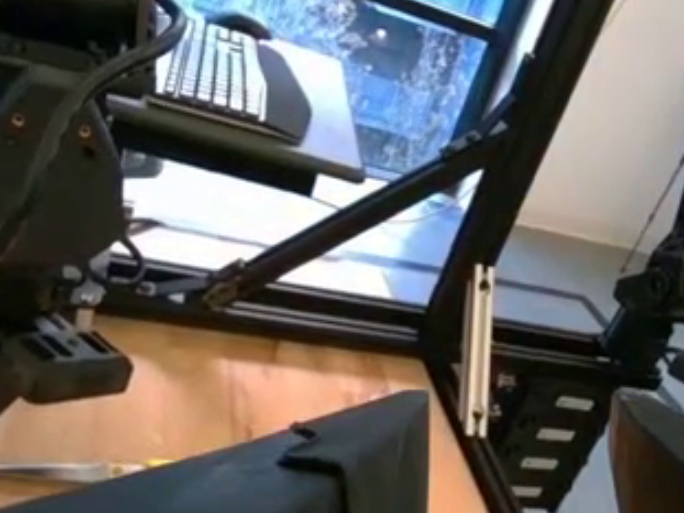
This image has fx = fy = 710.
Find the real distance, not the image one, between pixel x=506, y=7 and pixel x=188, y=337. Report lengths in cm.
~327.6 centimetres
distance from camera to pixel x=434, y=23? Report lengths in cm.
~347.7 centimetres
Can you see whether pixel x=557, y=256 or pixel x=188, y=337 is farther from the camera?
pixel x=557, y=256
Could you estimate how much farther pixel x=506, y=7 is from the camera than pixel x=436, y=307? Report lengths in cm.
~280.4 centimetres
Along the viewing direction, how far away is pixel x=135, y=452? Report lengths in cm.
~48.0 centimetres
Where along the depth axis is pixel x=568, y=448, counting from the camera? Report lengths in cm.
~75.9 centimetres
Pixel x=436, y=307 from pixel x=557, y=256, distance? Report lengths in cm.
~297.7 centimetres
